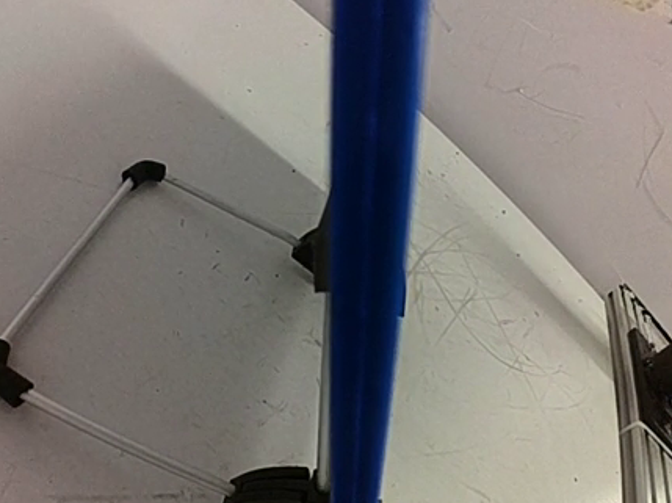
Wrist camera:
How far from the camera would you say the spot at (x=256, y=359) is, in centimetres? 24.0 centimeters
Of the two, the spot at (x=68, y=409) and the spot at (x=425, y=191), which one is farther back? the spot at (x=425, y=191)
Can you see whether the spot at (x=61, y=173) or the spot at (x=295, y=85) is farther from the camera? the spot at (x=295, y=85)
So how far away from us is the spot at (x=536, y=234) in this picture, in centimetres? 65.1 centimeters
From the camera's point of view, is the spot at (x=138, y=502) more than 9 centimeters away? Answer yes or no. yes
